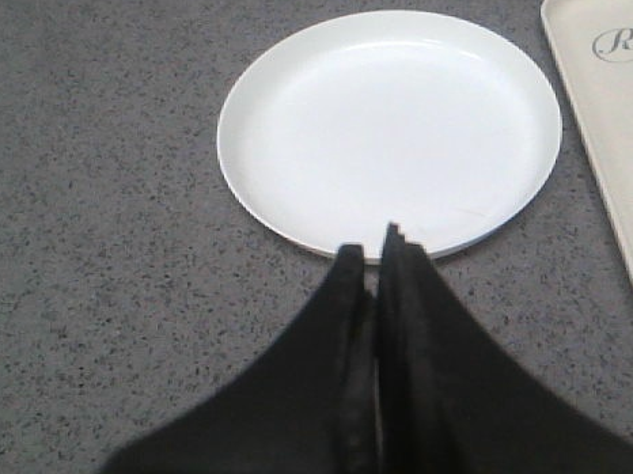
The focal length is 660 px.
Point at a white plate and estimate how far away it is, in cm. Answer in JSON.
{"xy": [414, 121], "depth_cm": 38.3}
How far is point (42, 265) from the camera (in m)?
0.330
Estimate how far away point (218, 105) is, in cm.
40.4
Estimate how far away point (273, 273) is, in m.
0.320
